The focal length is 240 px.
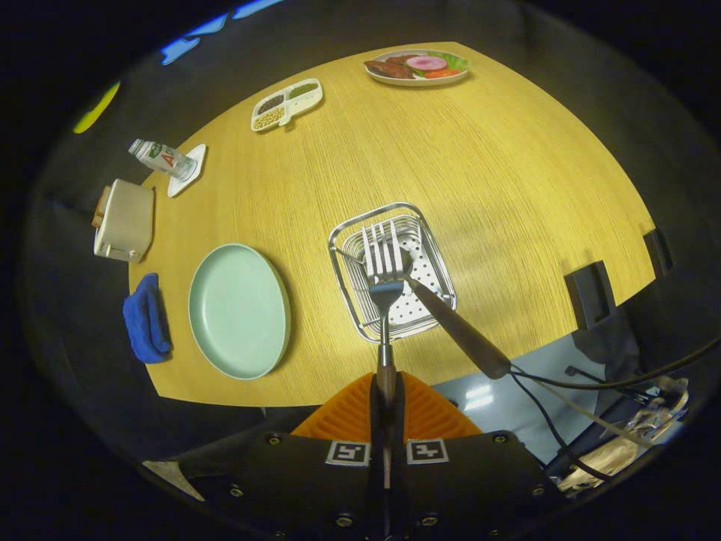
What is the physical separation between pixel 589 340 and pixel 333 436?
45.48 inches

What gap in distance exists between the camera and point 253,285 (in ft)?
1.031

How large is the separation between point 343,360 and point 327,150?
0.328m

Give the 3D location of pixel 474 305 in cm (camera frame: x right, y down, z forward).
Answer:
(11.3, 4.0, 22.2)

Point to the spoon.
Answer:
(455, 322)

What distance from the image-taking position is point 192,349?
0.346m

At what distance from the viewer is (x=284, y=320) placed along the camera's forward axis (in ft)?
0.890

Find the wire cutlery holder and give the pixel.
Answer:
[346, 240]

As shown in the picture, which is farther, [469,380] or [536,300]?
[469,380]

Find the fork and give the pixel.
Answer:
(383,263)

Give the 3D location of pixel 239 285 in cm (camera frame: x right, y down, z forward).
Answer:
(-17.9, 2.4, 32.2)

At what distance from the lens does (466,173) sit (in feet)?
0.814

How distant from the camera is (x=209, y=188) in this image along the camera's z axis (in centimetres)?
38.6

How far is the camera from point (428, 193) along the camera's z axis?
10.16 inches

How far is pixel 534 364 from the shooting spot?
2.496 ft

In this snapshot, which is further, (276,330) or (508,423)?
(508,423)

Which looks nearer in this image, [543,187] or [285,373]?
[543,187]

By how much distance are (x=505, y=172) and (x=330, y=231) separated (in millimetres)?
235

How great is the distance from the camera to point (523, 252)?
0.703ft

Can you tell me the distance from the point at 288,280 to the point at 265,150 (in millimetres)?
276
